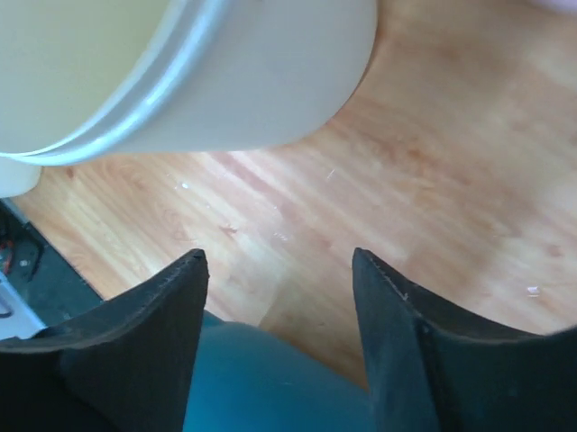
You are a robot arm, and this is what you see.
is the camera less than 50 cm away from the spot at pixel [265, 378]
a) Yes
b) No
a) Yes
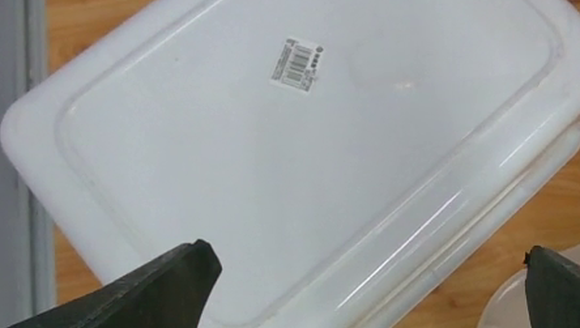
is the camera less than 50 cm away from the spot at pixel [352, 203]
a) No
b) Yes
b) Yes
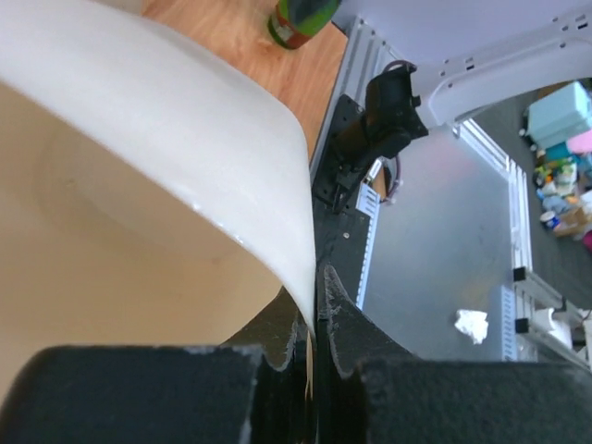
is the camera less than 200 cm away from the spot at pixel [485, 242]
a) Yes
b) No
a) Yes
